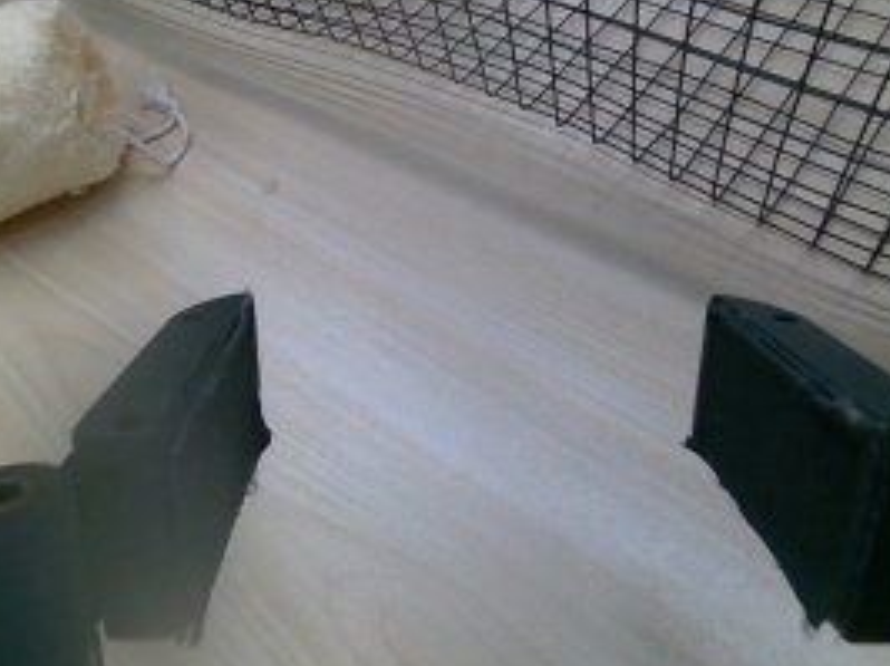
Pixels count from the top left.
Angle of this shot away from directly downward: 33°
